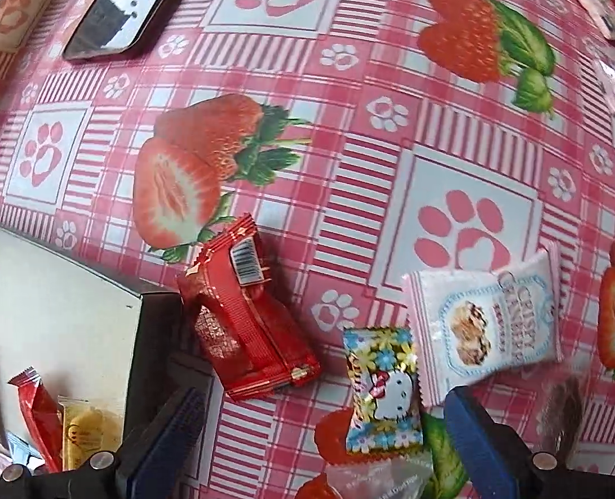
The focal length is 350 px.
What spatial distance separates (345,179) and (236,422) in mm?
120

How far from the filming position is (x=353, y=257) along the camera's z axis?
146mm

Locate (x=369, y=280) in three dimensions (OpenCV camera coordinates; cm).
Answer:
(2.6, 1.3, 14.4)

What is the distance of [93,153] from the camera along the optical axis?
163 mm

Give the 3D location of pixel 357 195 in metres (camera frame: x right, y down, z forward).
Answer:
(0.021, -0.023, 0.148)

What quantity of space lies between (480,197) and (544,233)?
3.8cm

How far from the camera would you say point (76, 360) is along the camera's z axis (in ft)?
0.498

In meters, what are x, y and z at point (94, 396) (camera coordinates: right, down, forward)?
(-0.117, 0.075, 0.150)

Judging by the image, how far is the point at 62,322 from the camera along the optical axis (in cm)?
15.4

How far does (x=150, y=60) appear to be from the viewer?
165 millimetres

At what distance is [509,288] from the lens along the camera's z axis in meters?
0.135

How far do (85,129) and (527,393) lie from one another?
10.92 inches

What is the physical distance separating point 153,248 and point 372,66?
137 mm

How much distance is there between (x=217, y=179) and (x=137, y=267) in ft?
0.188

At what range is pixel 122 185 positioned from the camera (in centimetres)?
15.9

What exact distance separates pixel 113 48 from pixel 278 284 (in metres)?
0.184

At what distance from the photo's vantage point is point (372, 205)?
147mm

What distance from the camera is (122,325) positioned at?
15.1cm
